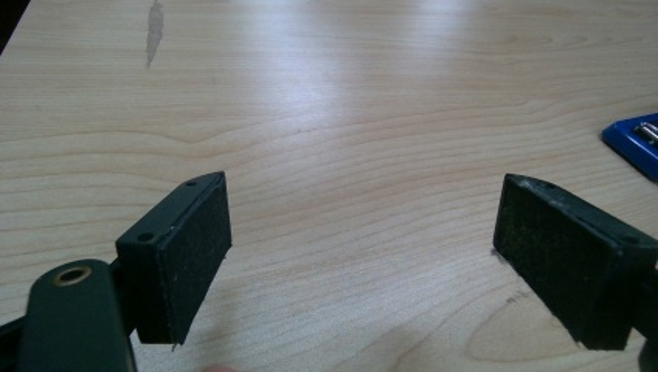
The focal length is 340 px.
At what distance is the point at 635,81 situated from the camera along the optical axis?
0.940 feet

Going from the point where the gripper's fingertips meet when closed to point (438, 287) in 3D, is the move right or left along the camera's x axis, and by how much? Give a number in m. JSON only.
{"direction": "right", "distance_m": 0.031}

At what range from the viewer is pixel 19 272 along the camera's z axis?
0.107 meters

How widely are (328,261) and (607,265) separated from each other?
84 mm

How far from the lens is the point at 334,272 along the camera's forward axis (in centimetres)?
12.4

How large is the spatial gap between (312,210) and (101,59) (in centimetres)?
15.3

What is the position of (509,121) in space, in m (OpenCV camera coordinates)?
(0.116, -0.041, 0.213)

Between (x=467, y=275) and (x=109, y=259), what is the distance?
131 mm

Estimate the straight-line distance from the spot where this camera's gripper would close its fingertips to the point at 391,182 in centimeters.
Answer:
5.2

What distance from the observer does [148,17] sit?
0.742 feet

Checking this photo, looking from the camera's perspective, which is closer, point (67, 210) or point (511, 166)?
point (67, 210)

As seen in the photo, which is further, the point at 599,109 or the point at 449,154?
the point at 599,109

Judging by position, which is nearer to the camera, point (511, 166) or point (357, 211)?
point (357, 211)

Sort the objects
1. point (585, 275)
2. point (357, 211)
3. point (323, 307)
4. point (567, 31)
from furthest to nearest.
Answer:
point (567, 31) > point (357, 211) > point (323, 307) > point (585, 275)

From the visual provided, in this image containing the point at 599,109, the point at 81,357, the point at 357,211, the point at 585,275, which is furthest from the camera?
the point at 599,109

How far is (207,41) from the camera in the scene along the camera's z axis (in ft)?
0.717

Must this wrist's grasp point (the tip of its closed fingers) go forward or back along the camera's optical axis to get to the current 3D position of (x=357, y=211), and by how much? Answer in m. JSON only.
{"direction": "forward", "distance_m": 0.032}

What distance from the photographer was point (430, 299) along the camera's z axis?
0.123 m

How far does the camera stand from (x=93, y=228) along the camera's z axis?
12.1cm

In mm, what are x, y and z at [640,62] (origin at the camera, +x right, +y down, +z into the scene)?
(296, -116, 316)

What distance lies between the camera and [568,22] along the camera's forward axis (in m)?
0.360

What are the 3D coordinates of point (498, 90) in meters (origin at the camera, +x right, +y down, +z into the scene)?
(0.122, -0.067, 0.237)

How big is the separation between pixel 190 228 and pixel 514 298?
0.121 m

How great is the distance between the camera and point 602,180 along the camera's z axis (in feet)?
0.616

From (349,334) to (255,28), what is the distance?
215 mm

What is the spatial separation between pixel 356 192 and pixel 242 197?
0.050 m

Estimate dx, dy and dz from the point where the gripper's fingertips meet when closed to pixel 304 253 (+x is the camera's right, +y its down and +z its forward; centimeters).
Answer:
(-1.9, 1.9, 1.5)
